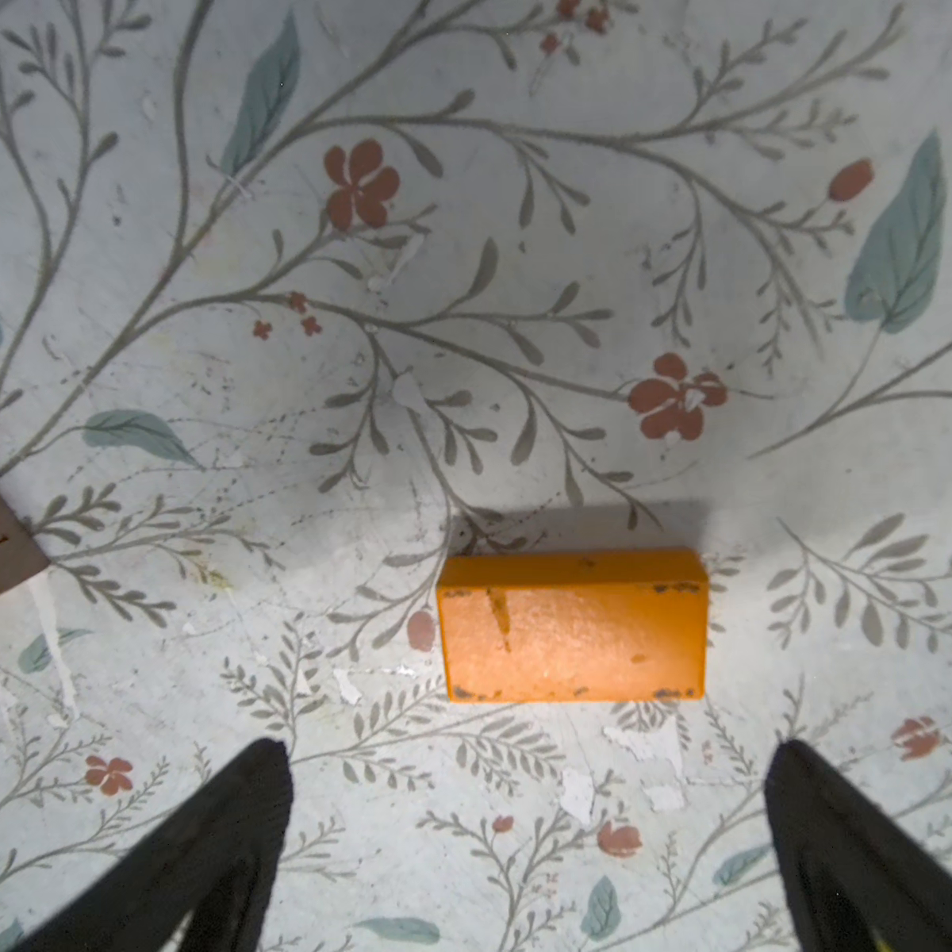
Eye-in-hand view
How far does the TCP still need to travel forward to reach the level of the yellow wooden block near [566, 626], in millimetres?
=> around 26 millimetres
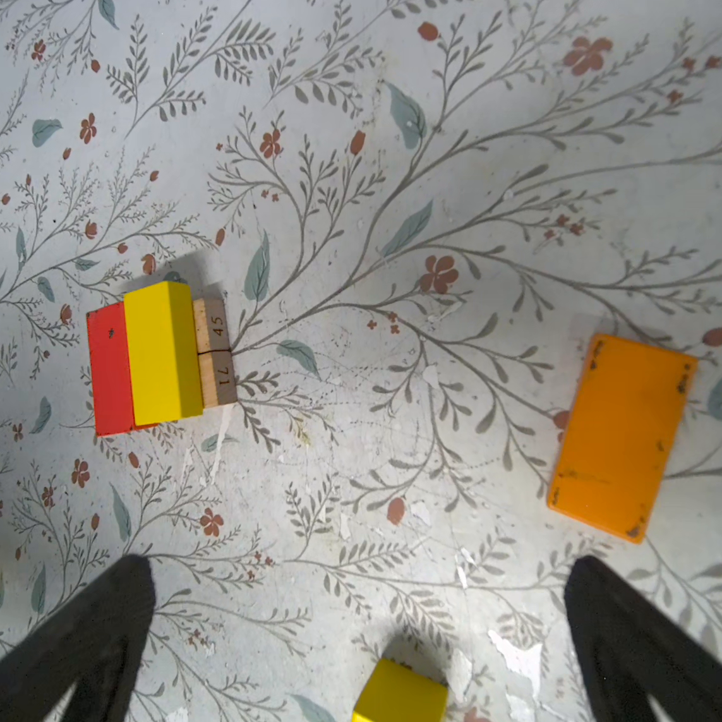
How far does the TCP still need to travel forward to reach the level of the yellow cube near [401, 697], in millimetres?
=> around 25 millimetres
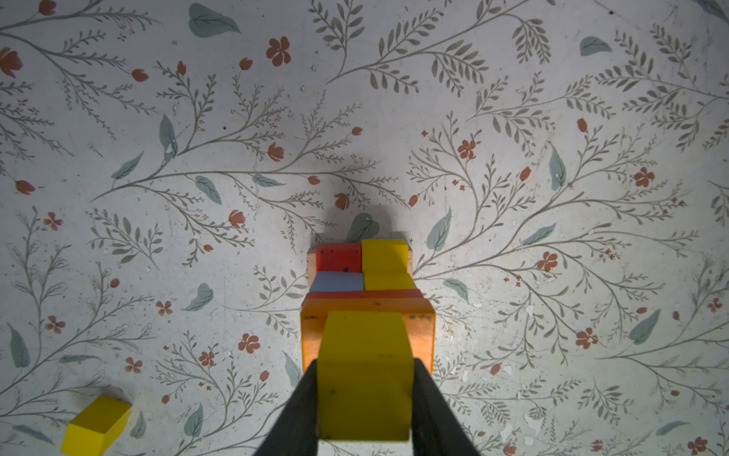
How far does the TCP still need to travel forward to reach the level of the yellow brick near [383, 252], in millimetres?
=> around 80 millimetres
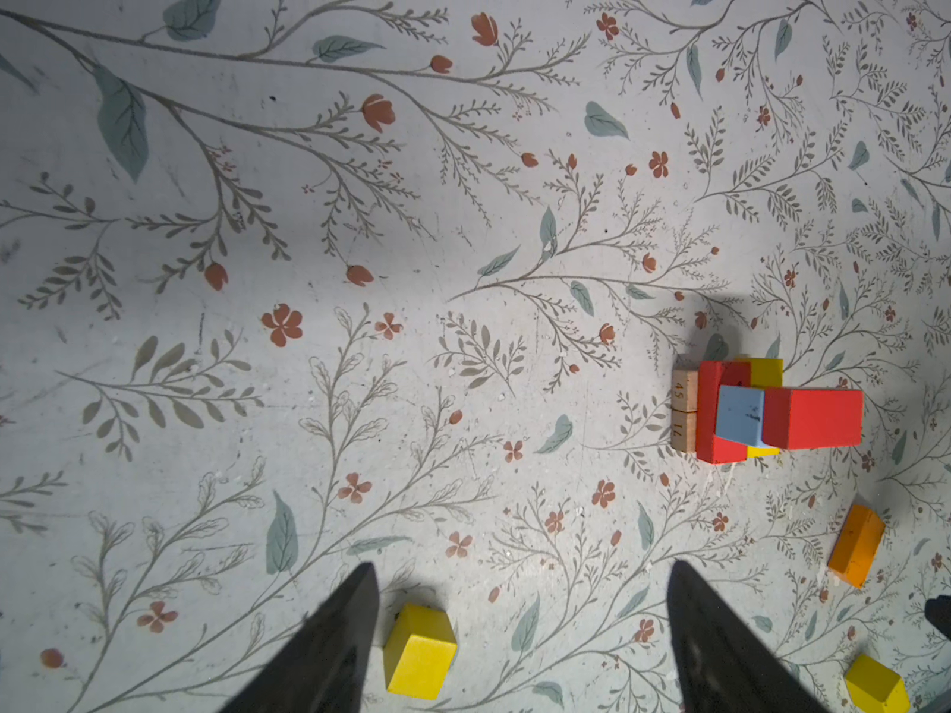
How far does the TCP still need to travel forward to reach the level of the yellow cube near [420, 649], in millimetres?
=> around 49 millimetres
